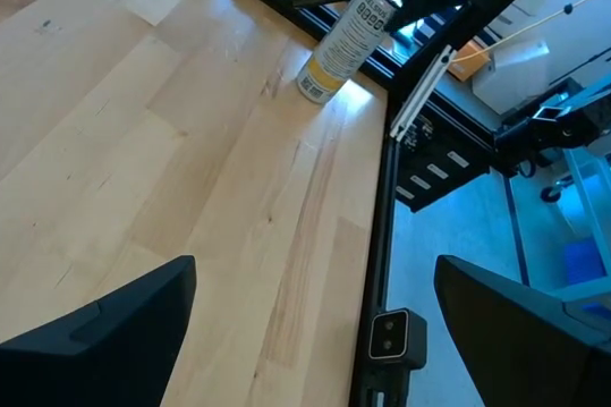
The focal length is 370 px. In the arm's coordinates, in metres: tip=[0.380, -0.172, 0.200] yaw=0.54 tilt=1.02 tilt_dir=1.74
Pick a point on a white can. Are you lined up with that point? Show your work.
White can: pixel (348, 44)
Going straight down, the gripper lands at: (145, 368)
Gap right in the picture ≈ 0.139 m
Gap up in the picture ≈ 0.342 m
Picture right, in the arm's axes = (cos(yaw), sin(yaw)) = (cos(0.54), sin(0.54)) = (0.858, 0.514)
Picture up, in the arm's axes = (-sin(yaw), cos(yaw)) = (-0.514, 0.858)
Move = gap right · picture right + gap up · picture up = 0.139 · (0.858, 0.514) + 0.342 · (-0.514, 0.858) = (-0.057, 0.365) m
Target = tip + move = (0.380, -0.172) + (-0.057, 0.365) = (0.323, 0.193) m
Distance to move = √((-0.057)² + 0.365²) = 0.369 m
Lined up (within 0.02 m)? 0.369 ≥ 0.02, so no
